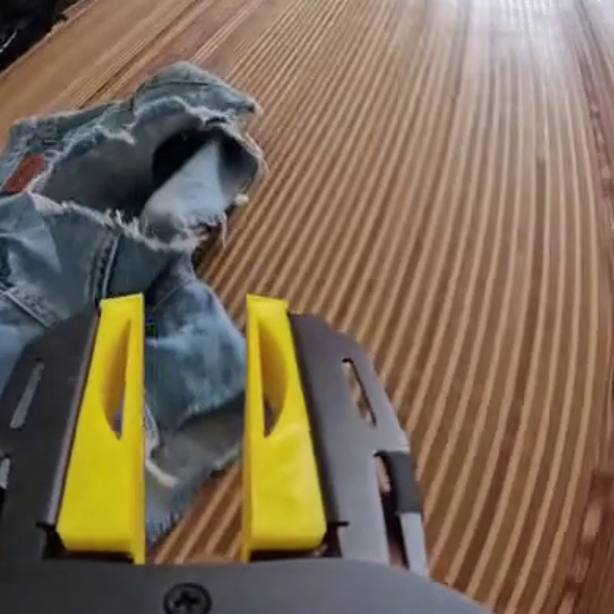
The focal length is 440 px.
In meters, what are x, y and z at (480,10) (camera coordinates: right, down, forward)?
(0.257, -0.380, 0.504)

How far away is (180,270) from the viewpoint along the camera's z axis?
29.7cm

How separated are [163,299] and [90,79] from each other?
602mm

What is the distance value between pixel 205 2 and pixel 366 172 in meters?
0.665

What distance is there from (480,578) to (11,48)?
137.2 cm

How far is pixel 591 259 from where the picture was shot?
0.283 metres

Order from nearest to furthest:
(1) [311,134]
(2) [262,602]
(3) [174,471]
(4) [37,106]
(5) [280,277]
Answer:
1. (2) [262,602]
2. (3) [174,471]
3. (5) [280,277]
4. (1) [311,134]
5. (4) [37,106]

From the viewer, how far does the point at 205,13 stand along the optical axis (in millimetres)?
704

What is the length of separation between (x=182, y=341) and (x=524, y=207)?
266 millimetres

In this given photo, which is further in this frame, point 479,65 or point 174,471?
point 479,65

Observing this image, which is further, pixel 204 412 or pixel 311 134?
pixel 311 134

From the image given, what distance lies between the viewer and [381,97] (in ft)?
1.431

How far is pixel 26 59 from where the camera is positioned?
0.874m

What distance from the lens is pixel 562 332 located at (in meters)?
0.261

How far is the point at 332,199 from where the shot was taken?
0.365 metres

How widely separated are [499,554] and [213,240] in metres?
0.301

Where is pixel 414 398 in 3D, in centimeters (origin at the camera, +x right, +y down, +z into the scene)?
(6.3, 5.3, 25.9)

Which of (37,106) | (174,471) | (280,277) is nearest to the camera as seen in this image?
(174,471)

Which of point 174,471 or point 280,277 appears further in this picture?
point 280,277

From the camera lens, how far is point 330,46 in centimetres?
52.6

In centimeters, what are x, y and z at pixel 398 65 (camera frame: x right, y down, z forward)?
(11.6, -26.8, 46.3)

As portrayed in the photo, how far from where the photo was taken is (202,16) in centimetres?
69.9

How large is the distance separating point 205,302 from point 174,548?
15.6 cm
